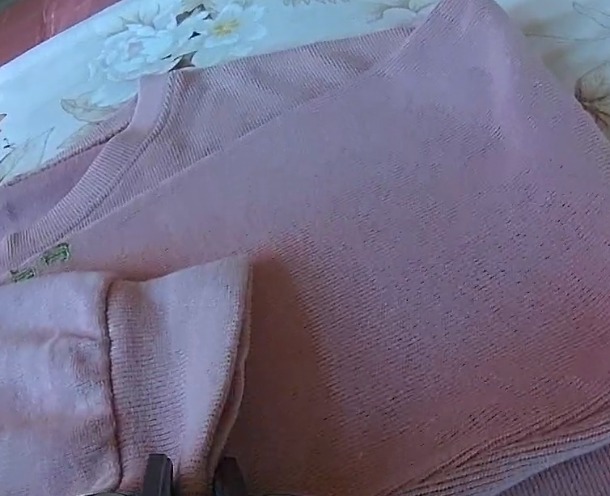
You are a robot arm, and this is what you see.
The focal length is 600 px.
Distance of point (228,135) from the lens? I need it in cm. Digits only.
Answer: 26.4
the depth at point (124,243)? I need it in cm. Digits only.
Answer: 23.7
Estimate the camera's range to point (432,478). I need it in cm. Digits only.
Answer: 14.2
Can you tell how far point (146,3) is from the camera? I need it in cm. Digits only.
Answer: 40.4
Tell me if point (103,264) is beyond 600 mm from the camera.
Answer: no
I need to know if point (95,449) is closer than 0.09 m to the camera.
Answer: no
